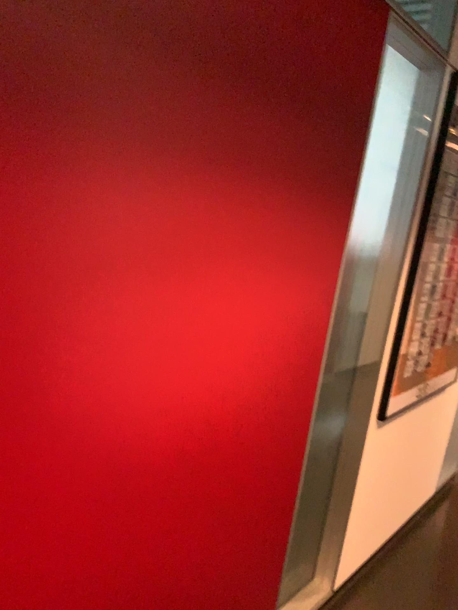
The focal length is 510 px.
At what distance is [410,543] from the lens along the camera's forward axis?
267 centimetres

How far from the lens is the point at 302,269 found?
1.36 m

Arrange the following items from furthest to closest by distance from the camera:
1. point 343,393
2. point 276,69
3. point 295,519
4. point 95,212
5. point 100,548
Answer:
point 295,519
point 343,393
point 276,69
point 100,548
point 95,212

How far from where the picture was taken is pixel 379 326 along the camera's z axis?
1904 mm

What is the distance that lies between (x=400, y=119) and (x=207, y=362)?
123 centimetres

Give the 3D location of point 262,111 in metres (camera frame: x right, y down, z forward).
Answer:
(0.07, -0.40, 1.08)

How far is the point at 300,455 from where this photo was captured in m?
1.59

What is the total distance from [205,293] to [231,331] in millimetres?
144

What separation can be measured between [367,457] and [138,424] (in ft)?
4.55

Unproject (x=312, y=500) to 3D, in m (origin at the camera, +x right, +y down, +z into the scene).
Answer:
(0.35, 0.84, 2.12)

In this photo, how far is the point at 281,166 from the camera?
1.18 m

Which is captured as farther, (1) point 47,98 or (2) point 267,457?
(2) point 267,457

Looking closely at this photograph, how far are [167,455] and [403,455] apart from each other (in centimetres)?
175

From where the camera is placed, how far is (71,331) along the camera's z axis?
33.3 inches

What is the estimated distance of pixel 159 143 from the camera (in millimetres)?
891

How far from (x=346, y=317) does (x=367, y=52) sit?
966mm

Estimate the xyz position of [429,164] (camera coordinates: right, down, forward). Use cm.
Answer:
(72, -48, 182)

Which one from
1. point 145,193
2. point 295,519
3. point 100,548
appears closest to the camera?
point 145,193

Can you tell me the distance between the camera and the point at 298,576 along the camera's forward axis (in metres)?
2.15

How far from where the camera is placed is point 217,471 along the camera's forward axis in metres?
1.28

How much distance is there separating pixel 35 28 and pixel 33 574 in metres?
0.89

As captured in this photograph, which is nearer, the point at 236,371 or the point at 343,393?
the point at 236,371

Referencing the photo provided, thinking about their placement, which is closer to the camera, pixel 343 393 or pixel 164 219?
pixel 164 219
